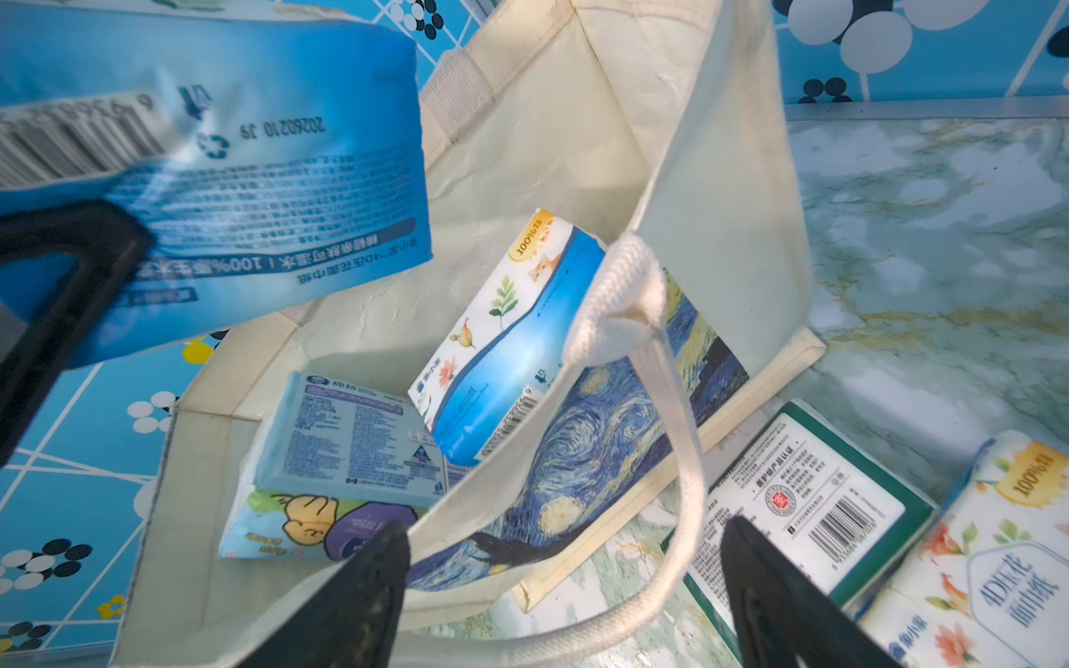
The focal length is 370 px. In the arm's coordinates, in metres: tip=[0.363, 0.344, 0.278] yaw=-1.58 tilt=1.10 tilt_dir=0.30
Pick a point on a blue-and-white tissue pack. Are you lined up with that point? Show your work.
Blue-and-white tissue pack: at (259, 174)
Spot straight below the gripper: (734, 564)
Offset right in the image ≈ -0.076 m
Offset up in the image ≈ 0.102 m
Image right, in the arm's axes = (cos(yaw), sin(yaw)) = (cos(-1.58), sin(-1.58)) = (-0.009, -1.000)
Image up, in the arm's axes = (-sin(yaw), cos(yaw)) = (1.000, -0.009)
Move = offset right × image right + offset up × image up = -0.076 × (-0.009, -1.000) + 0.102 × (1.000, -0.009) = (0.103, 0.075) m
New position = tip + move = (0.363, 0.344) + (0.103, 0.075) = (0.466, 0.419) m
Distance to move = √(0.103² + 0.075²) = 0.127 m
Lined up (within 0.02 m)? 0.127 ≥ 0.02, so no
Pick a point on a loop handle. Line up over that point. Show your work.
Loop handle: at (683, 463)
Spot straight below the gripper: (734, 564)
Offset right in the image ≈ 0.019 m (as if seen from straight overhead; perspective puts the point's pixel left of the landing spot)
Offset up in the image ≈ 0.029 m
Image right, in the arm's axes = (cos(yaw), sin(yaw)) = (cos(-1.58), sin(-1.58)) = (-0.009, -1.000)
Image up, in the arm's axes = (-sin(yaw), cos(yaw)) = (1.000, -0.009)
Move = offset right × image right + offset up × image up = 0.019 × (-0.009, -1.000) + 0.029 × (1.000, -0.009) = (0.029, -0.019) m
New position = tip + move = (0.363, 0.344) + (0.029, -0.019) = (0.392, 0.325) m
Distance to move = √(0.029² + (-0.019)²) = 0.035 m
Already lined up (within 0.02 m)? 0.035 ≥ 0.02, so no
